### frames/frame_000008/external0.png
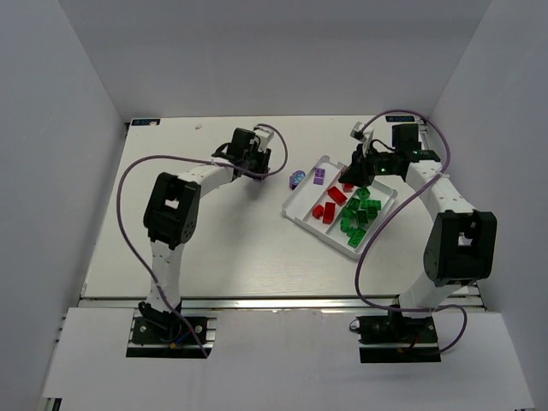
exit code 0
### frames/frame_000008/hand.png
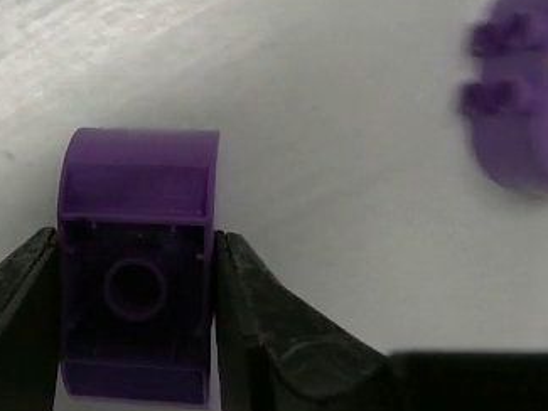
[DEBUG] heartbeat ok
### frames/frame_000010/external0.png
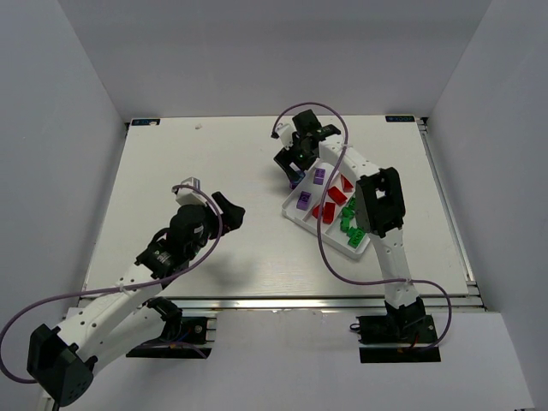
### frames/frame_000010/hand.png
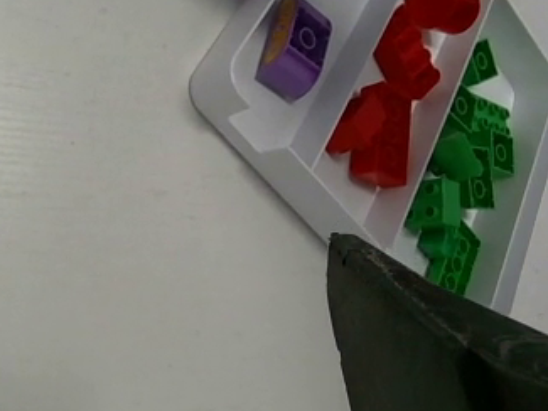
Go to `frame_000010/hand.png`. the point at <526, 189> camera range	54.1 cm.
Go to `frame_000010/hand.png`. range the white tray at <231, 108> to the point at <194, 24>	6.1 cm.
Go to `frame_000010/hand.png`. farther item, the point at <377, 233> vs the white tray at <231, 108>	The point at <377, 233>.
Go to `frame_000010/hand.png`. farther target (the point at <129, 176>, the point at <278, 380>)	The point at <278, 380>.
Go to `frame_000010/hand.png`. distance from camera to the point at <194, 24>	37.9 cm.
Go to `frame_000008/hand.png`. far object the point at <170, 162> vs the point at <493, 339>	The point at <493, 339>.
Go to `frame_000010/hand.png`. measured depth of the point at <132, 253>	33.5 cm.
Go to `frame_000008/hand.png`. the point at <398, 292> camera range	20.1 cm.
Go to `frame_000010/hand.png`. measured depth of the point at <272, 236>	40.5 cm.
